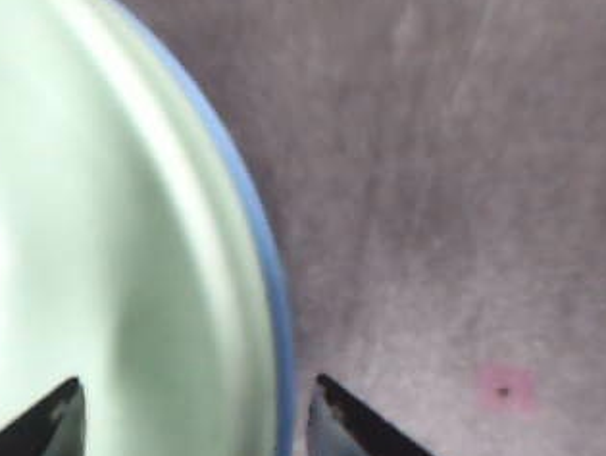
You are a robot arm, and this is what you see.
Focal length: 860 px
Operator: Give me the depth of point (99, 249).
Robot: approx. 15.6 centimeters
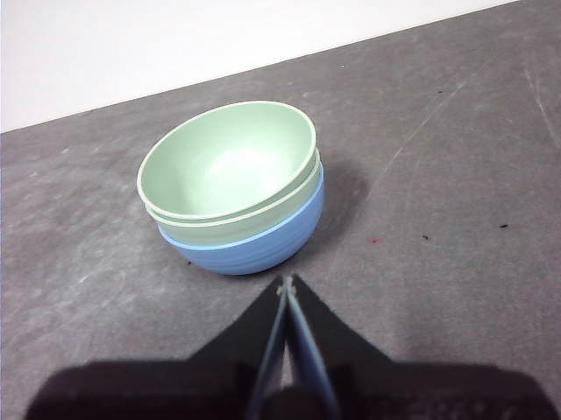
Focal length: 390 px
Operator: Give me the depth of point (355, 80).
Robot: approx. 56.6 centimeters
